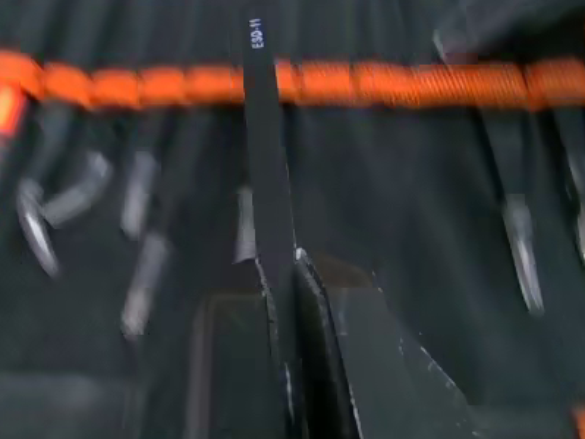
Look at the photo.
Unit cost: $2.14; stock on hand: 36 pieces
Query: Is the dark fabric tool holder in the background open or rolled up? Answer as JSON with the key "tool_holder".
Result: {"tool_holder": "open"}
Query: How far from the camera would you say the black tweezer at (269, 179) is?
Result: Maybe 0.113 meters.
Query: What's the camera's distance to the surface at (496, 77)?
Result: About 0.170 meters from the camera.
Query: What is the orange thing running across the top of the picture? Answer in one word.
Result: Strap
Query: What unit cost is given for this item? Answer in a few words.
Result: $2.14 per unit
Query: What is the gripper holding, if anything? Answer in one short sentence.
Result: The gripper is holding a pair of black tweezers.
